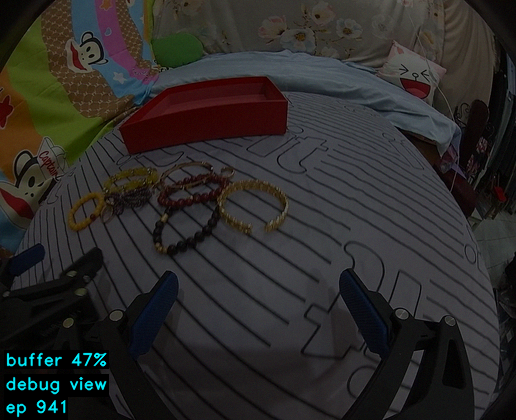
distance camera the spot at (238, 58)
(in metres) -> ~0.815 metres.
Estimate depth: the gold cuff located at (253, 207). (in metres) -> ~0.175 metres.
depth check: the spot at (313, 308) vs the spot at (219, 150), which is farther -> The spot at (219, 150).
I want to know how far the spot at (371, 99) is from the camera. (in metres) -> ~0.473 metres.
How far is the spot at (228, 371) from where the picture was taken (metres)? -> ~0.089 metres.
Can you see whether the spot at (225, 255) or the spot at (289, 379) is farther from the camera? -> The spot at (225, 255).
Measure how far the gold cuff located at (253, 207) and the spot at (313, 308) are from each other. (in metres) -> ~0.098 metres.
